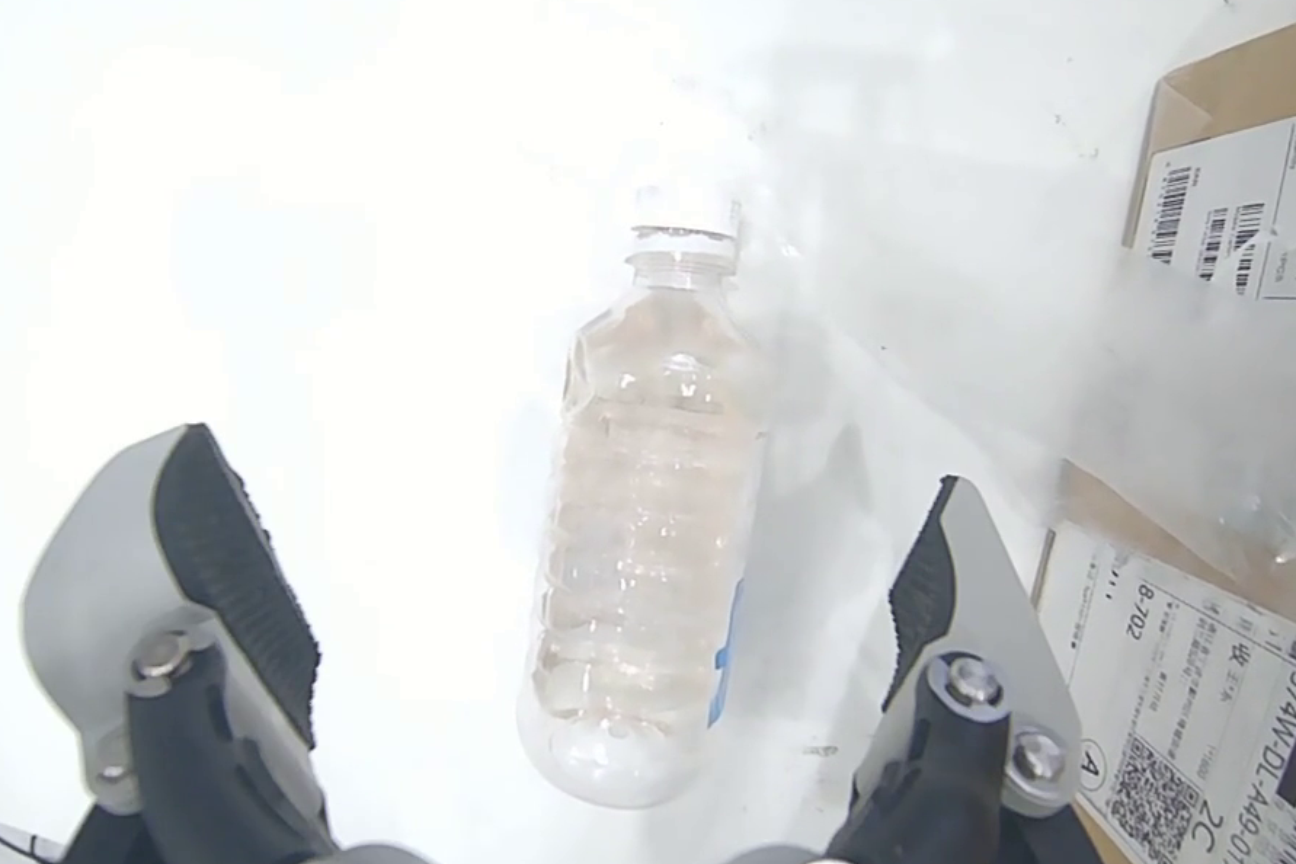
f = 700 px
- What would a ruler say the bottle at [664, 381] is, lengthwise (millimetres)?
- roughly 176 millimetres
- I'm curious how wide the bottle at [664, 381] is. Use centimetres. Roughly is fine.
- roughly 6 centimetres
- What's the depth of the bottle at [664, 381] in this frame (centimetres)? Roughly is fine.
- roughly 18 centimetres
